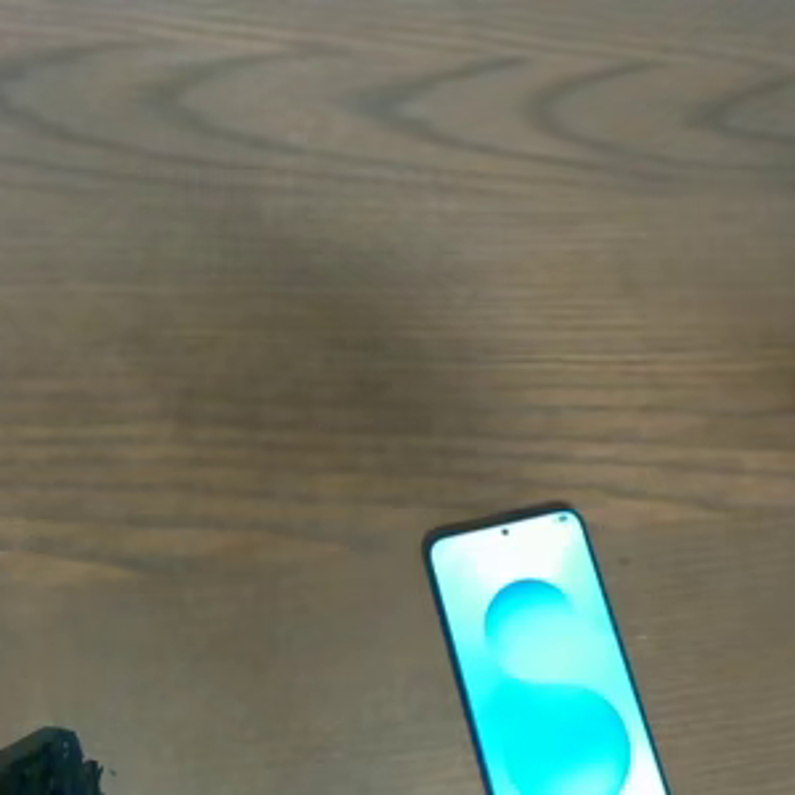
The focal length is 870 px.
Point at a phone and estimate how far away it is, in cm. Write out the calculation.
Pixel: (573, 777)
Endpoints: (470, 723), (632, 680)
Span in pixels = sqrt((632 - 470)^2 + (723 - 680)^2) = 168 px
True span ≈ 7.3 cm
Distance = focal length * true span / span in pixels = 870 * 7.3 / 168 = 37.8 cm
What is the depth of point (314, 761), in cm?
34.7
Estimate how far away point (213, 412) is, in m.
0.388
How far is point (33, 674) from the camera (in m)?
0.335
